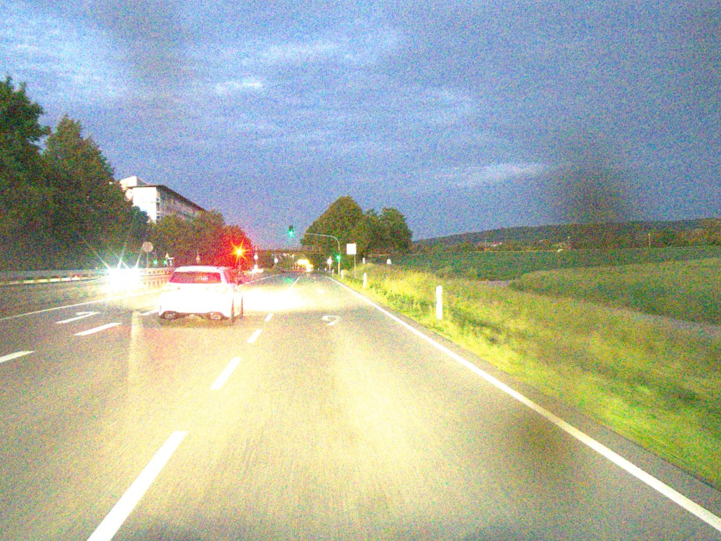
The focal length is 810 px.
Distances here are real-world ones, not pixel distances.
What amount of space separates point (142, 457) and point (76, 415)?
209 centimetres

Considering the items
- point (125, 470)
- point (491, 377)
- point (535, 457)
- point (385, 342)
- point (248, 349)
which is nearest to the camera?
point (125, 470)

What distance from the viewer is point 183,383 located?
10.4 m

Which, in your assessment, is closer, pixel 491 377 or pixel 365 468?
pixel 365 468

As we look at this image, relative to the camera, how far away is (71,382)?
1035 centimetres

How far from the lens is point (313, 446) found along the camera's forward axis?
272 inches

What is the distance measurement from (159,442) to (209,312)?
11.4 meters

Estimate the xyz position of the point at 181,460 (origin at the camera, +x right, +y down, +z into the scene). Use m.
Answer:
(-1.40, 1.42, 6.36)

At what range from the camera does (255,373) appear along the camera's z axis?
37.6ft

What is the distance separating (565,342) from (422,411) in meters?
9.55

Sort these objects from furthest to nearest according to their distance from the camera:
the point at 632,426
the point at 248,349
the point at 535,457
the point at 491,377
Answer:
the point at 248,349, the point at 491,377, the point at 632,426, the point at 535,457

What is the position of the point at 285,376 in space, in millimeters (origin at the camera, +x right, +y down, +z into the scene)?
(-1026, 1384, 11120)

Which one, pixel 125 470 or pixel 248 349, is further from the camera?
pixel 248 349

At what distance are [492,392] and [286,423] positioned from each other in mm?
3115

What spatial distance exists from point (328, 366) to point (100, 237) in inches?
2543

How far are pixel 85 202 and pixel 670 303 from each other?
54333mm

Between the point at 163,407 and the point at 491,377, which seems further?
the point at 491,377

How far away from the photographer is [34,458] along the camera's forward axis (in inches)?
247

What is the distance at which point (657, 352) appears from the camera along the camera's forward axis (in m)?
15.4

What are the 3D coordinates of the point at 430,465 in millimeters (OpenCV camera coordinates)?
(537, 1430, 6322)

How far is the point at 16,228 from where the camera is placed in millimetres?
53231

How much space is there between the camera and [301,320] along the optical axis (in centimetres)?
2216

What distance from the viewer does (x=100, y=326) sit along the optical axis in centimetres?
1926
